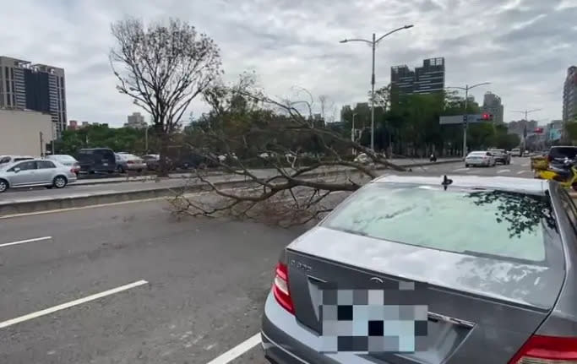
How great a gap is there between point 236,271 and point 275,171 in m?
4.80

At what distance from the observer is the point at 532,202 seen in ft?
9.15

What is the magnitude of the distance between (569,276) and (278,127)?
8.56 meters

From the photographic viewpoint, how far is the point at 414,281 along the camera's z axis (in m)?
2.02

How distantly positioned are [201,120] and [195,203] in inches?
184

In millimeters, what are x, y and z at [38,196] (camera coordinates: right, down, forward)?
(-9603, 552, 15500)

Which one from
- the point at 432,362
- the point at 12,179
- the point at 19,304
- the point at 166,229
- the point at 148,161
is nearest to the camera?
the point at 432,362

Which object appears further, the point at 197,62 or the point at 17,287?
the point at 197,62

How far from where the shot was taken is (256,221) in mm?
9969

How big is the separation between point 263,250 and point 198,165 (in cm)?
471

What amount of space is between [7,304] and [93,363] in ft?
6.61

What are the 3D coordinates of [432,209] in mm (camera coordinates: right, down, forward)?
(1053, 203, 2941)

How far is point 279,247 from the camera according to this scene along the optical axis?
7.55m

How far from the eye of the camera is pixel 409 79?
2835 inches

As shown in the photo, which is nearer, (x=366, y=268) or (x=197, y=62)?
(x=366, y=268)

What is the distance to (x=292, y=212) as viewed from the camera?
31.5 ft

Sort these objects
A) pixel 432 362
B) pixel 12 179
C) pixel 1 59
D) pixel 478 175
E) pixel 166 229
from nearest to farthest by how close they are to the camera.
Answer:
pixel 432 362, pixel 478 175, pixel 166 229, pixel 12 179, pixel 1 59

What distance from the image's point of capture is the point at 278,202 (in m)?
10.2

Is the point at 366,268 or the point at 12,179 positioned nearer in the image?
the point at 366,268

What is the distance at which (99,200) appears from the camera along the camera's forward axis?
12.7 m

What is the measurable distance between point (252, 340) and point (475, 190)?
2.38m

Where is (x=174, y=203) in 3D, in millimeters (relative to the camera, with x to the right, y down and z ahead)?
(-3073, 592, 10875)

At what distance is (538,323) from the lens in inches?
67.6
